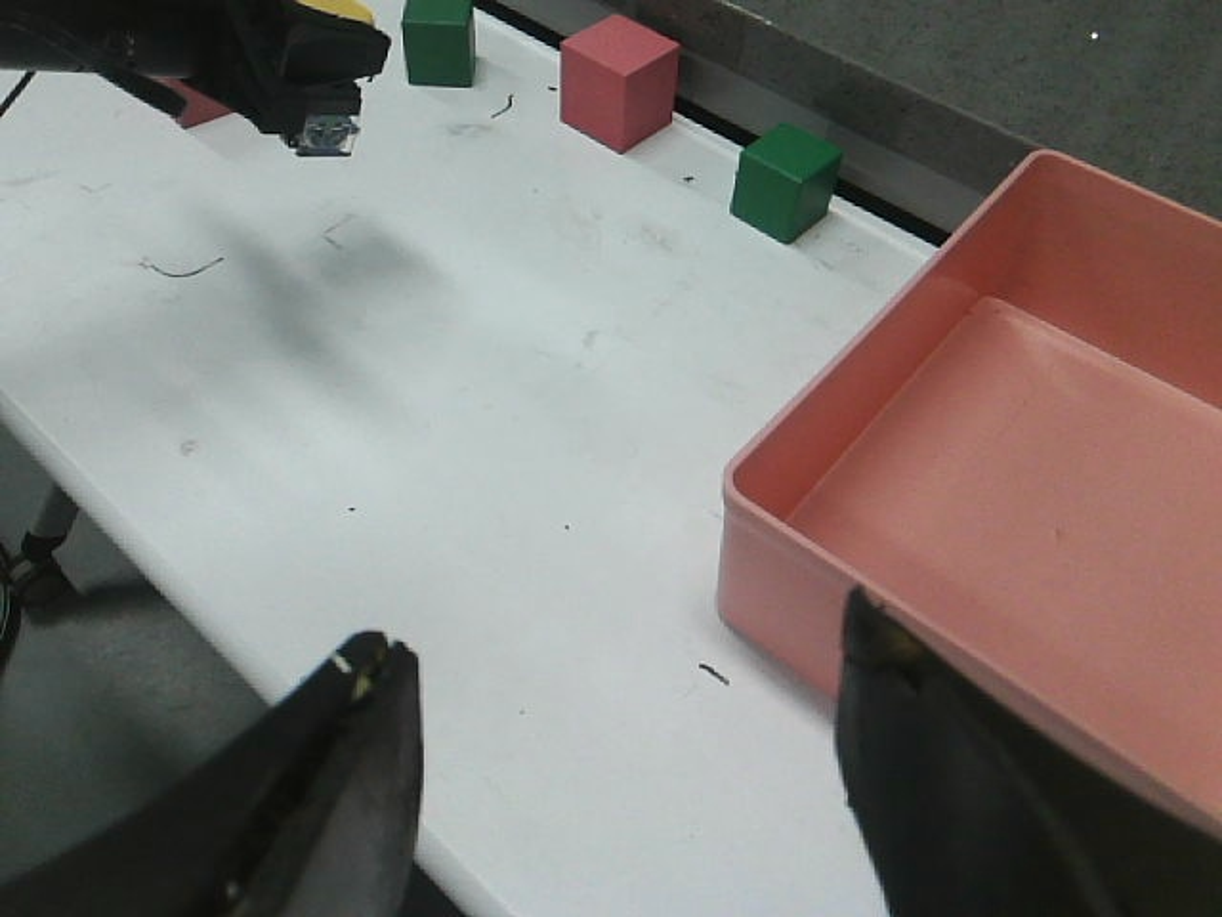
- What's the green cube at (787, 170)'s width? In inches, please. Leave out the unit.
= 2.6
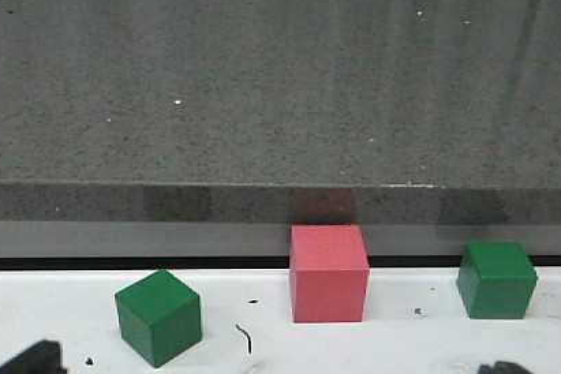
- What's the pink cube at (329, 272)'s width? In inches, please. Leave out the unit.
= 2.5
